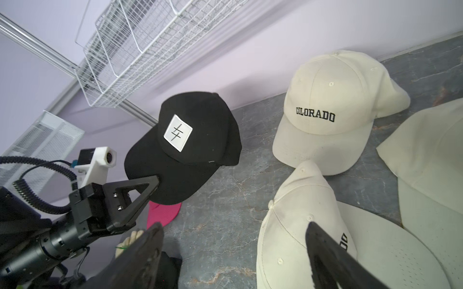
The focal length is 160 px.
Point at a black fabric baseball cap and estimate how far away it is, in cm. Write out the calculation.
Position in the image: (192, 142)
Edges: (159, 115), (205, 182)
Size in pixels = sqrt((205 - 159)^2 + (182 - 115)^2) = 81 px
Actual size: about 13.9 cm
Depth = focal length * actual size / size in pixels = 160 * 13.9 / 81 = 27.5 cm
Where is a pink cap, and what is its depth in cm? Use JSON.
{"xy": [161, 213], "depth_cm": 51.6}
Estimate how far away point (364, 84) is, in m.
0.246
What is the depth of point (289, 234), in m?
0.212
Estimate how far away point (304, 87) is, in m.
0.319
